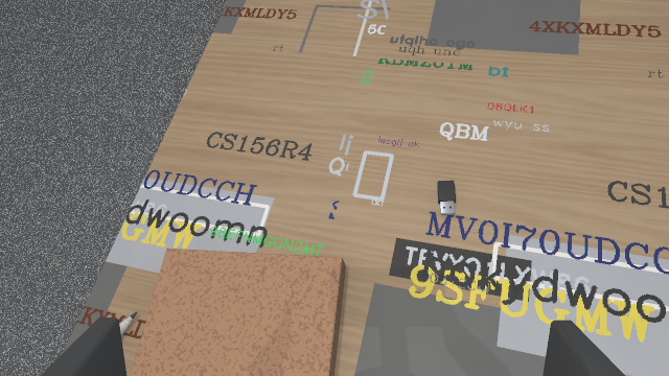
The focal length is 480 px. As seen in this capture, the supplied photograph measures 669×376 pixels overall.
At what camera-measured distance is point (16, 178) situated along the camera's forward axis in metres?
1.534

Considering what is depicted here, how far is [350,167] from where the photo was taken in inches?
18.47

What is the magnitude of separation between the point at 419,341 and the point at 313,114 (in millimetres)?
253

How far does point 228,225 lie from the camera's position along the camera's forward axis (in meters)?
0.463

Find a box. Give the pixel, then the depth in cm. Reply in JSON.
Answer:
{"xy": [243, 315], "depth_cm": 39.3}

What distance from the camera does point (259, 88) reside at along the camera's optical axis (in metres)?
0.538

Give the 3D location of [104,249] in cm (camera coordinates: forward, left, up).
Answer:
(135.2, 65.2, -17.3)

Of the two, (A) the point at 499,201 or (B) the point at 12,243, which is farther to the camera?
(B) the point at 12,243

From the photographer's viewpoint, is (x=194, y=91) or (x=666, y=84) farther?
(x=194, y=91)

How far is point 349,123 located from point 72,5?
1883mm

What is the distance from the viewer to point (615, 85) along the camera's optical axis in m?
0.461

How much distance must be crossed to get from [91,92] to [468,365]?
5.459 ft

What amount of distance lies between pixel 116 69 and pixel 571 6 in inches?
61.95

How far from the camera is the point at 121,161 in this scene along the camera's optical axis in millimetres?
1490

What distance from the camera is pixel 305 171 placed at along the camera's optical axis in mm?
476

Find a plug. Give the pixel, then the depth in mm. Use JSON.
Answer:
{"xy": [446, 196], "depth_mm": 428}

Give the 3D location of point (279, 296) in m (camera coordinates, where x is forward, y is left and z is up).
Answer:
(0.396, 0.045, -0.090)

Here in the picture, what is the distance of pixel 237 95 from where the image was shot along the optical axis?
538 millimetres

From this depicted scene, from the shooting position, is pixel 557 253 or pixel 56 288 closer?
pixel 557 253
